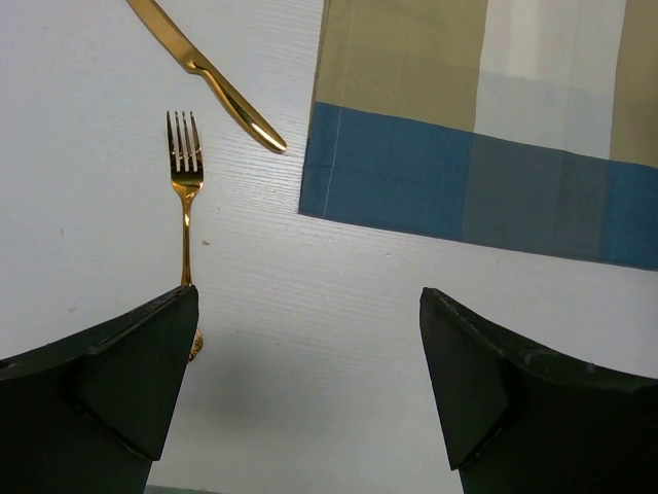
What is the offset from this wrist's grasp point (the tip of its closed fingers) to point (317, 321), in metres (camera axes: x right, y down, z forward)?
(0.002, 0.044, 0.201)

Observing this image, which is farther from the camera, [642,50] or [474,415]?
[642,50]

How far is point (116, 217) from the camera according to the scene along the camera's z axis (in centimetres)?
33.2

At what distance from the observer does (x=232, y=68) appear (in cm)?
34.2

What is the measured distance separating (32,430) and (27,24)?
38.5cm

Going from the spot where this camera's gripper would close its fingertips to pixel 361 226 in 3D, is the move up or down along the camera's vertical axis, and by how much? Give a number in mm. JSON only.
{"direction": "up", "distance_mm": 38}

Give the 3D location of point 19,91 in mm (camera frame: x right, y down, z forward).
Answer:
(-245, -129, 323)

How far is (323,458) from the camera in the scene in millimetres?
351

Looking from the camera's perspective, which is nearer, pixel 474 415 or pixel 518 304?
pixel 474 415

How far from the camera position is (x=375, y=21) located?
35.5cm

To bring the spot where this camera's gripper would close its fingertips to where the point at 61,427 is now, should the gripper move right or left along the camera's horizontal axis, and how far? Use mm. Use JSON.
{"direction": "left", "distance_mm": 43}

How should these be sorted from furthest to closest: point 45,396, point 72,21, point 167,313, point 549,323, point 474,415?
point 549,323 → point 72,21 → point 167,313 → point 474,415 → point 45,396

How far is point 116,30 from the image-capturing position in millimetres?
332

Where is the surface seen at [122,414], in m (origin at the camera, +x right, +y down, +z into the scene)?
(-0.047, 0.039, 0.096)

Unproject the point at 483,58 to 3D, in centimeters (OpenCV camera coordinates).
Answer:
(14.9, -17.6, 36.6)

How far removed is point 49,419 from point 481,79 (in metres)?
0.400

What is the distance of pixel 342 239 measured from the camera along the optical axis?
1.158 feet

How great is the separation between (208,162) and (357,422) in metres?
0.259

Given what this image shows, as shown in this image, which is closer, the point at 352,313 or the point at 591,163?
the point at 352,313

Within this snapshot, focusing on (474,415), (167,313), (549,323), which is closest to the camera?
(474,415)

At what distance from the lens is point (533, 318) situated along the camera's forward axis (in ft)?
1.224

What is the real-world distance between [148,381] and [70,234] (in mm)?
275

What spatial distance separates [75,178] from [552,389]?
14.39 inches

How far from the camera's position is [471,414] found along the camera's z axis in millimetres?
97

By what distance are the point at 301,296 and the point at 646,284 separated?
1.096 ft

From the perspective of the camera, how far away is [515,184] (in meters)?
0.369

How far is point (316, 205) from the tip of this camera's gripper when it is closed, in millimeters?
206
